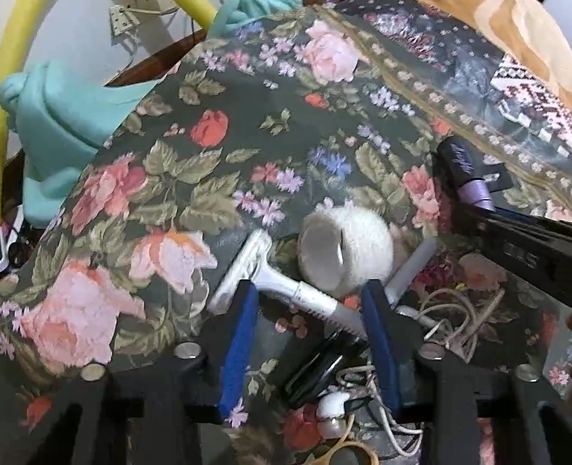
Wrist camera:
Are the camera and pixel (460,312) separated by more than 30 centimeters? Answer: No.
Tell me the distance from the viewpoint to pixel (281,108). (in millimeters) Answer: About 195 millimeters.
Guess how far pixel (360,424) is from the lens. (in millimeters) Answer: About 128 millimeters.
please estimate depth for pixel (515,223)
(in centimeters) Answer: About 14.6 centimeters.
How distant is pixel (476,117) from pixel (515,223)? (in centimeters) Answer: About 17.4 centimeters.
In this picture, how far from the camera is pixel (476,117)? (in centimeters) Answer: About 26.6 centimeters.
